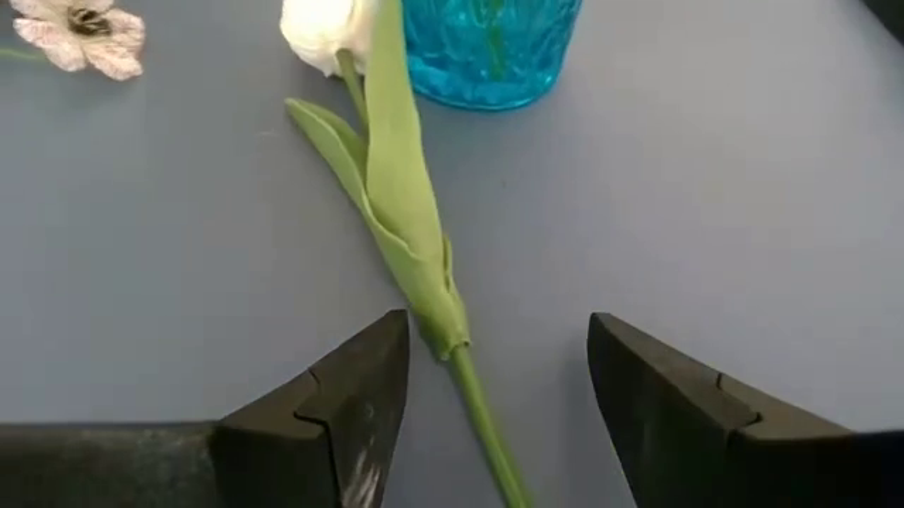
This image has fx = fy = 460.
- Reading this photo right to left, which comes first, the white tulip at (399, 198) or the loose white blossom at (85, 34)? Return JSON.
- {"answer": "the white tulip"}
- If this photo were rotated 90 degrees clockwise, would the loose white blossom at (85, 34) end up above or below the white tulip at (399, 198)? Return JSON.
- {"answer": "above"}
